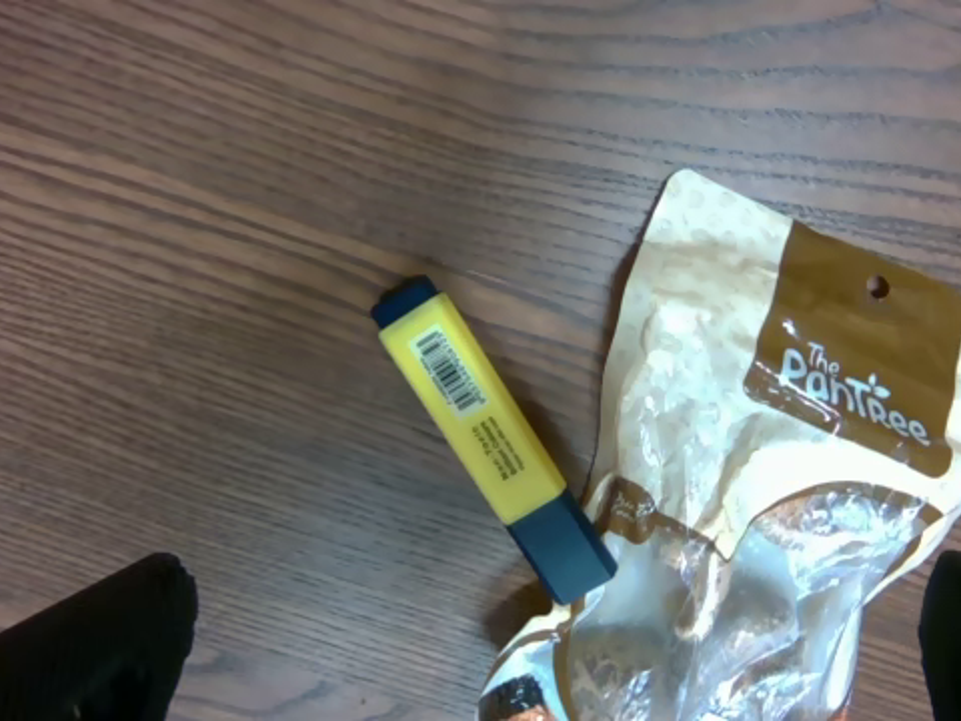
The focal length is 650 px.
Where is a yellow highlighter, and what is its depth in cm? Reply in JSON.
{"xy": [479, 433], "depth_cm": 20.6}
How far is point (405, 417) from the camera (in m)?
0.224
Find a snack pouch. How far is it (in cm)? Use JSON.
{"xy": [801, 481], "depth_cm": 20.1}
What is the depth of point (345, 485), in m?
0.229
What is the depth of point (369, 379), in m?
0.221
